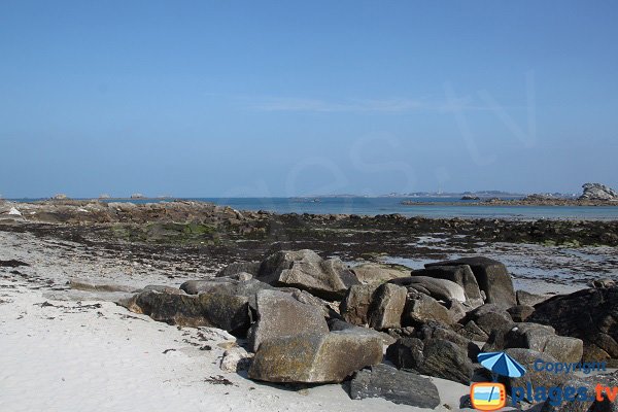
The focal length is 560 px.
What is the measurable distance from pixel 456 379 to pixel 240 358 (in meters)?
3.02

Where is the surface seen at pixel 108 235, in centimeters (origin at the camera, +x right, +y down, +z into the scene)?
(-1109, 162, 3119)

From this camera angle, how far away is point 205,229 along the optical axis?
117 feet

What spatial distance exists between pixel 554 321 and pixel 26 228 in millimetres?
31942

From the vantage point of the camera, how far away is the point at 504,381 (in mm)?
7551

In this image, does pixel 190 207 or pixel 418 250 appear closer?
pixel 418 250

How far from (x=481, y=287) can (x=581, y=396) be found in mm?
8542

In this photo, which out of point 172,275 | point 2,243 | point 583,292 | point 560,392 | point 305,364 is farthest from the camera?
point 2,243

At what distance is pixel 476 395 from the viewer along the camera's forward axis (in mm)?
7188

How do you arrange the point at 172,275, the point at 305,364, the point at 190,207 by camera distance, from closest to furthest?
1. the point at 305,364
2. the point at 172,275
3. the point at 190,207

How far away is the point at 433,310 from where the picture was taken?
1065 centimetres

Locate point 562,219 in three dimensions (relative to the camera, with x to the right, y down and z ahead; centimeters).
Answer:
(2405, 132, 5338)

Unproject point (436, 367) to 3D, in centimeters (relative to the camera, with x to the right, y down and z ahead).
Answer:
(179, 227, 793)

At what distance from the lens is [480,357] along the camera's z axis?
746 centimetres

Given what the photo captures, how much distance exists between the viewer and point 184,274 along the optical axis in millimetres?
17469

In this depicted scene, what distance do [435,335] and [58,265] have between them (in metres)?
13.0

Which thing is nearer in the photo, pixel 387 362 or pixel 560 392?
pixel 560 392

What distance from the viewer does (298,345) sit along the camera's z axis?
7191mm

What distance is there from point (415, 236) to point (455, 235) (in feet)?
10.1

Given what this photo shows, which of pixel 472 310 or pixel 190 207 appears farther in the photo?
pixel 190 207

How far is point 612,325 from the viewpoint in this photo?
9.19 m

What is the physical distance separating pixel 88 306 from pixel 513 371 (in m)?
7.53

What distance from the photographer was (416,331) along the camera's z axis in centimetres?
1023
